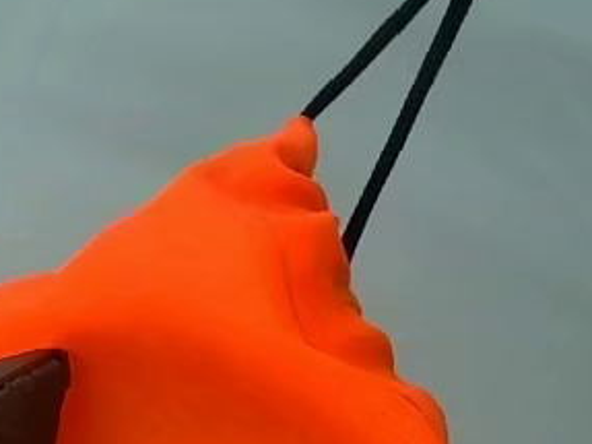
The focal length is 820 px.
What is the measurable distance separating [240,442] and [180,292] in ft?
0.067

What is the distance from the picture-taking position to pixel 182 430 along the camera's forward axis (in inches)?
3.87

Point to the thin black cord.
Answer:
(440,48)

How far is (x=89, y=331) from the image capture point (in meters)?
0.105

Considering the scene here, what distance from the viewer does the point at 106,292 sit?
4.18 inches

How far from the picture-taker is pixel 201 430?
97 mm

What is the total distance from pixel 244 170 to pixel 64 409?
0.138 ft

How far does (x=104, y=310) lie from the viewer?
10.4 cm

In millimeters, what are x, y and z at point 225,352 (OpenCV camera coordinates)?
(-8, 16, 98)

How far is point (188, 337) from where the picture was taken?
99 millimetres

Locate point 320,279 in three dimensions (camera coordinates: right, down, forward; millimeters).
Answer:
(3, 8, 112)

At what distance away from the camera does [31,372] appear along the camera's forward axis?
0.094 metres

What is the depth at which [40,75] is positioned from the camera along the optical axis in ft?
0.839
